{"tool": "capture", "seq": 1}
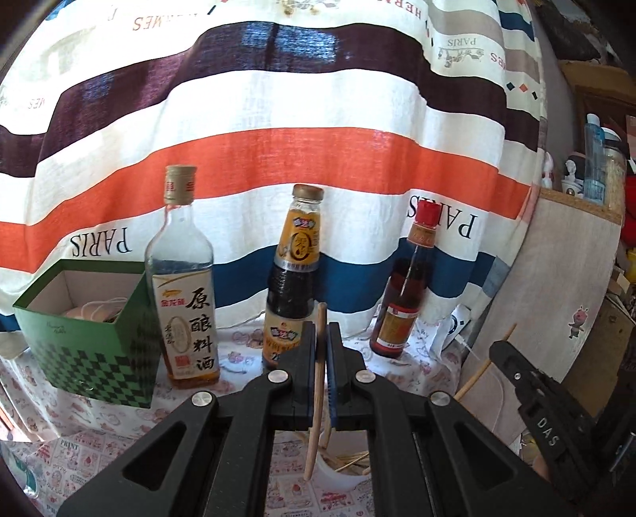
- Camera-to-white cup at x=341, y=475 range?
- It's 21.4 centimeters away.
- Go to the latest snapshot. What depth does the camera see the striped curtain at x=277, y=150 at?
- It's 23.7 centimeters away.
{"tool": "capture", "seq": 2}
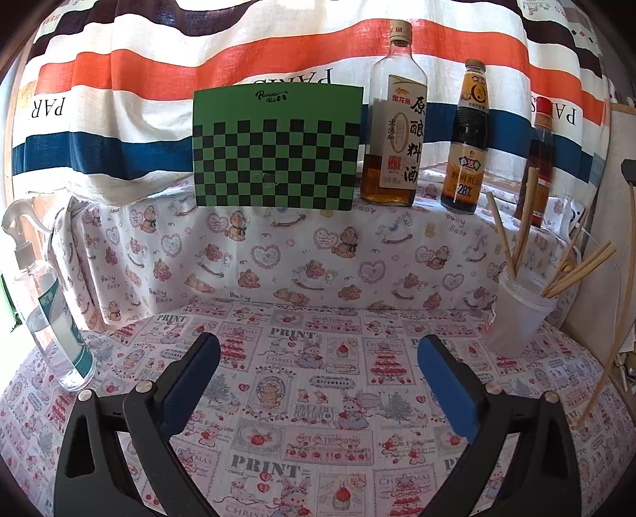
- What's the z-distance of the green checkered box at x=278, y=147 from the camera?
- About 21.8 centimeters.
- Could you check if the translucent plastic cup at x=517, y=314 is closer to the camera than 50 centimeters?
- Yes
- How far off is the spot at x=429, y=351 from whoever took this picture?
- The spot at x=429, y=351 sits about 9.6 centimeters away.
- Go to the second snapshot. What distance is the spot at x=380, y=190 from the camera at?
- About 27.8 centimeters from the camera.
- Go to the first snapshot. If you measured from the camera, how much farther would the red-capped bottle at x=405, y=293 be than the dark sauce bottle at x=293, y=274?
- by 8.5 centimeters
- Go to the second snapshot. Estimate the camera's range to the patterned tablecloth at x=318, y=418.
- Close to 18.8 centimeters.
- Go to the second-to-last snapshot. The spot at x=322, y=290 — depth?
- Looks like 28.9 centimeters.
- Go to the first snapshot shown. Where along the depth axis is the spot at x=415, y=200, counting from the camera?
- It's about 33.3 centimeters away.
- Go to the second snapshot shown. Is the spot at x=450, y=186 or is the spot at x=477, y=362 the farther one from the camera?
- The spot at x=450, y=186 is more distant.
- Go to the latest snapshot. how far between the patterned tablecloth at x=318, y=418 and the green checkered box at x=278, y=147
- Somewhere around 25.7 centimeters.
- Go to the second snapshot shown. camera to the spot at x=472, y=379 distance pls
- I'd estimate 6.8 centimeters.
